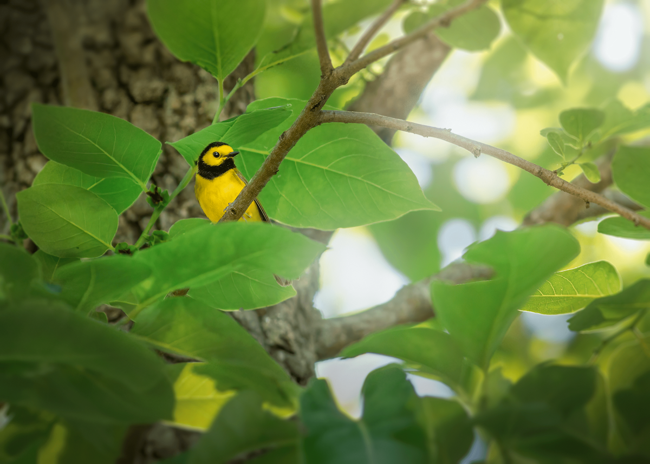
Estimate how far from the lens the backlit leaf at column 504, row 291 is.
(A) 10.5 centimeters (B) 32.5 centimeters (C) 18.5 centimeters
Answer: B
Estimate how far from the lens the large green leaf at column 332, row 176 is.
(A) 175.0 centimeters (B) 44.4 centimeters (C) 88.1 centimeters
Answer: B
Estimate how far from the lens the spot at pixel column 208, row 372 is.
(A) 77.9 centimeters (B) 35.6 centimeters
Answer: B
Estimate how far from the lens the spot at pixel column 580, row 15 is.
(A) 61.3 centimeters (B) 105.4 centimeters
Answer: A
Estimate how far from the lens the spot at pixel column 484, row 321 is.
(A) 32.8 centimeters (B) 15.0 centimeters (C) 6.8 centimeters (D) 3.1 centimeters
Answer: A
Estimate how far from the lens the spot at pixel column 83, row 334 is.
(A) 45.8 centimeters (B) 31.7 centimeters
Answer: B
